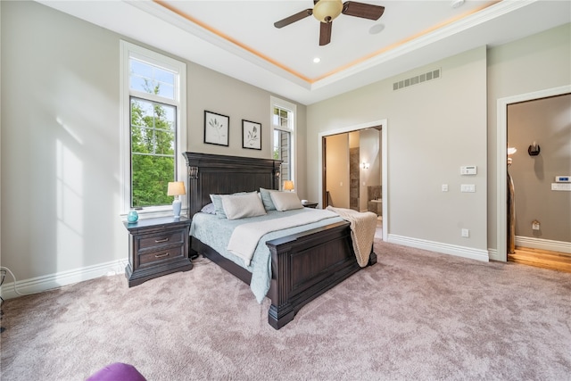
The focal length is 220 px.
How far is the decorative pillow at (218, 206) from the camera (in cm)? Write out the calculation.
Opposite edges: (215, 194), (219, 218)
True span ≈ 35.3 cm
Span in pixels = √((219 − 215)² + (218 − 194)²) = 24 px
Depth = focal length × true span ÷ span in pixels = 220 × 35.3 ÷ 24 = 323.6 cm
